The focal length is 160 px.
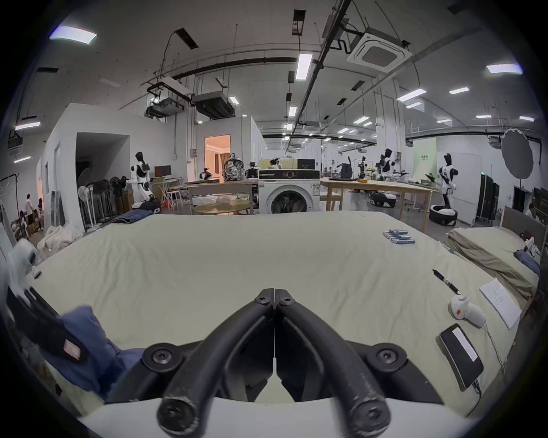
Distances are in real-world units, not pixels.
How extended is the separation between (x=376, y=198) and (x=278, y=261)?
4.243 metres

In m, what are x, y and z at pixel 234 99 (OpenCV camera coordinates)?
(-2.101, -6.427, 7.025)

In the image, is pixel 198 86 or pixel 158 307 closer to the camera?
pixel 158 307

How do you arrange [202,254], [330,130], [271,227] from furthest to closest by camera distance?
[330,130] → [271,227] → [202,254]

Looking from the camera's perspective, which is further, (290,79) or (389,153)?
(290,79)

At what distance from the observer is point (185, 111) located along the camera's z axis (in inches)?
190.20

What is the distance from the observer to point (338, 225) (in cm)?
80.6

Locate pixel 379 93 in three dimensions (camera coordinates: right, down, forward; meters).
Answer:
(4.390, -5.255, 4.442)

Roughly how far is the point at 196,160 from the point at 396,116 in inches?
340.34

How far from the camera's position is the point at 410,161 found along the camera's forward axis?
15.469ft

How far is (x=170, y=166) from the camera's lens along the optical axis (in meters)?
5.010

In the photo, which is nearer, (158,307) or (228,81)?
(158,307)

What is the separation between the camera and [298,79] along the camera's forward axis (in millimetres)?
3333

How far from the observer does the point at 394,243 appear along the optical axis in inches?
22.24

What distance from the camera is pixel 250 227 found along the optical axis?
79.8 cm

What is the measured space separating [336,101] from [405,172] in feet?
21.548

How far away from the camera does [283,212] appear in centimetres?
164.8

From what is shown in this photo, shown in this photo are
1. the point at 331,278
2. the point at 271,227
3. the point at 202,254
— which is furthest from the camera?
the point at 271,227

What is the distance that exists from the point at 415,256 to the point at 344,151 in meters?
8.355

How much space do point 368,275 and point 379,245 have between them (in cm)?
22.8

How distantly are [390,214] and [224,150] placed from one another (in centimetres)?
653.9

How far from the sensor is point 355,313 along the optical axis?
280mm

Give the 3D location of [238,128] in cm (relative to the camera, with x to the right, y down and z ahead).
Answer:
(-142.8, -366.3, 579.5)
